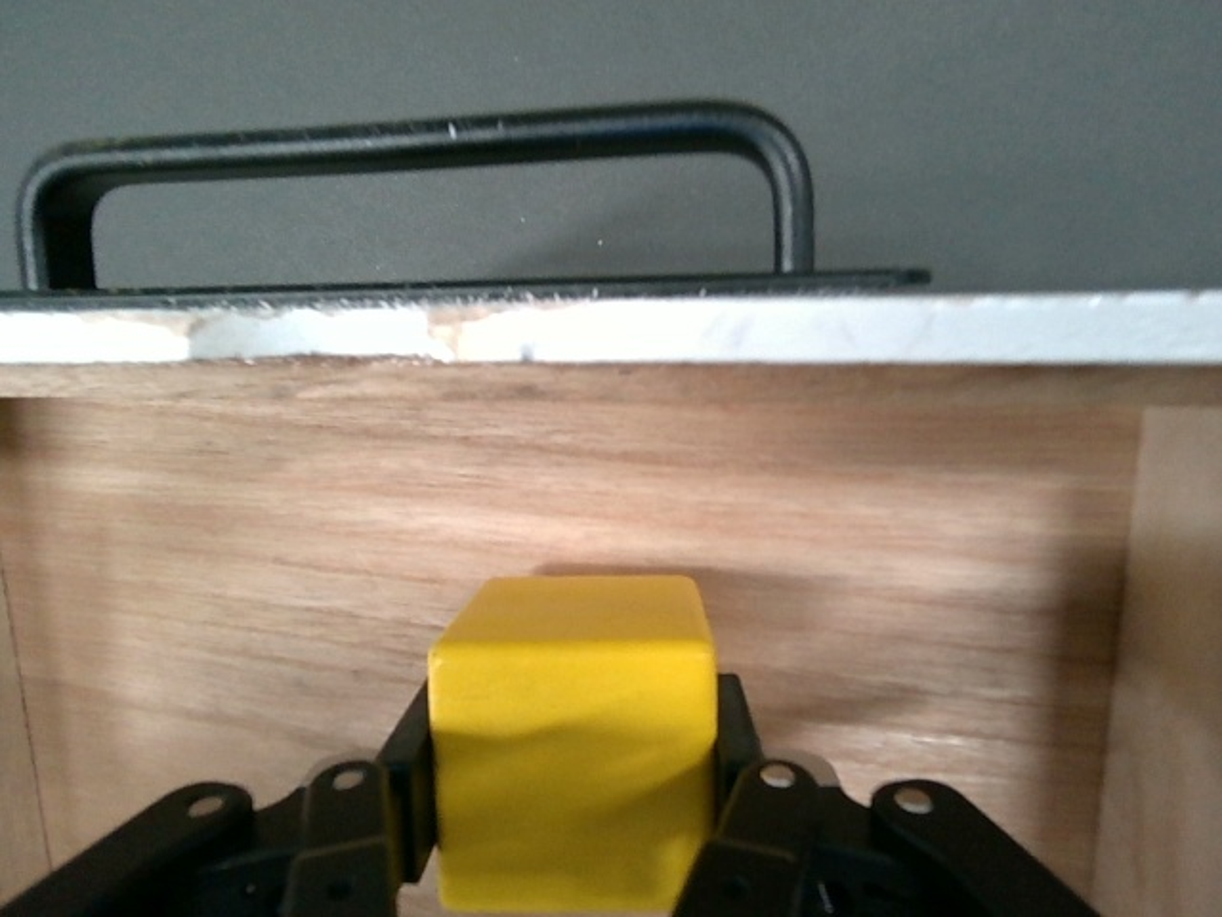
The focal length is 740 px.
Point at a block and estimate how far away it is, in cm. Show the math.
Position in the image: (569, 740)
Edge pixels: (434, 744), (715, 744)
Span in pixels = 715 - 434 = 281 px
Actual span ≈ 4.6 cm
Depth = focal length × actual span / span in pixels = 740 × 4.6 / 281 = 12.1 cm
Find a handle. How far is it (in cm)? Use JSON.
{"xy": [411, 163], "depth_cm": 14.5}
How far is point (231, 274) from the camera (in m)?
0.29
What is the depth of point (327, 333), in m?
0.11
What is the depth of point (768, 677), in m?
0.17
